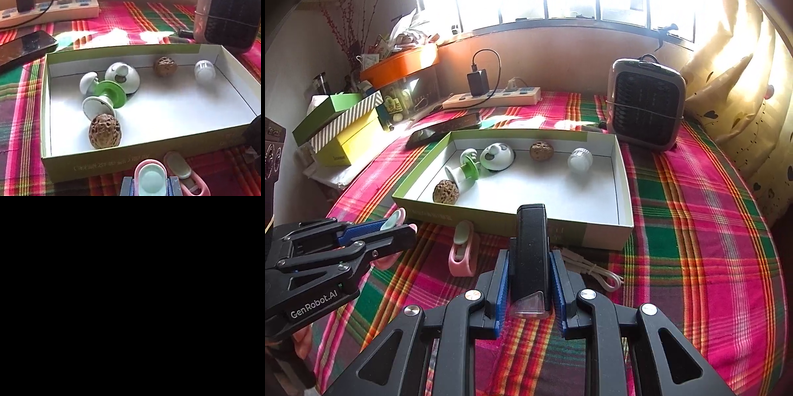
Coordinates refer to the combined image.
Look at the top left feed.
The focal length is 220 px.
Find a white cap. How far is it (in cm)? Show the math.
Location: (203, 70)
Edge pixels: (204, 60), (204, 85)
Apparent span = 85 - 60 = 25 px
Real span: about 3.2 cm
Depth = focal length * real span / apparent span = 220 * 3.2 / 25 = 28.2 cm
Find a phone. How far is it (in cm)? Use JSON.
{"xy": [6, 56], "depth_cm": 25.4}
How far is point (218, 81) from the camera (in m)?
0.288
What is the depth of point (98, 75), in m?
0.257
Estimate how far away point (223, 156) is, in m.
0.205
